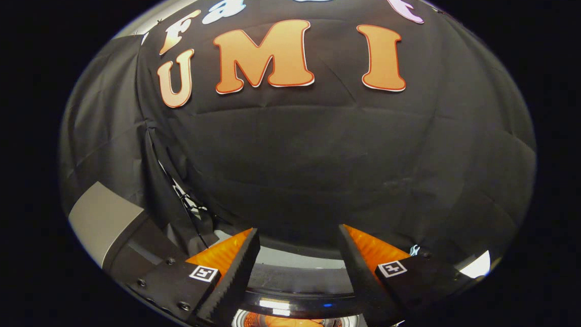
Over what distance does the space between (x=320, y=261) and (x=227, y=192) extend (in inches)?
31.18

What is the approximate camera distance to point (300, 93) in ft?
1.606

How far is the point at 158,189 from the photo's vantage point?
77.7cm

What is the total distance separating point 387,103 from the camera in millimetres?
442

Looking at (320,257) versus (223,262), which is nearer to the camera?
(223,262)

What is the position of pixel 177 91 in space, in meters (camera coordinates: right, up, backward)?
(-0.546, 0.391, -0.560)

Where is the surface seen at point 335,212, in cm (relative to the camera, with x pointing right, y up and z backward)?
(20.7, -26.2, -70.5)

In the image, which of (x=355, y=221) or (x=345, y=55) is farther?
(x=355, y=221)

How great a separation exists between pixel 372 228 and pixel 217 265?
0.864 metres

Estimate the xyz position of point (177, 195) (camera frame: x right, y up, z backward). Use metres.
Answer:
(-0.761, -0.245, -0.882)

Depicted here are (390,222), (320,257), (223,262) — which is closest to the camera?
(223,262)

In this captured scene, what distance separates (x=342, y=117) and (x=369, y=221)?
23.29 inches

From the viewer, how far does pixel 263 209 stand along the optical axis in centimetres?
82.1

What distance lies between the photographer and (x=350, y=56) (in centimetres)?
39.2

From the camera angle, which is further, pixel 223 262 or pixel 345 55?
pixel 345 55

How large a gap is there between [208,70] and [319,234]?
1.061 metres

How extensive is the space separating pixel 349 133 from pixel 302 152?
0.184m

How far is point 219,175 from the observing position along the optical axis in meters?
0.794

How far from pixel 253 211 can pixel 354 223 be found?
55.1 centimetres

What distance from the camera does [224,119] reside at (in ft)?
1.952

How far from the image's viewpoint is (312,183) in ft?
2.141

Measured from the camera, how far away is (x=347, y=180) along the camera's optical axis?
1.999 ft

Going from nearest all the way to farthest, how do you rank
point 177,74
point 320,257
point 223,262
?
1. point 223,262
2. point 177,74
3. point 320,257
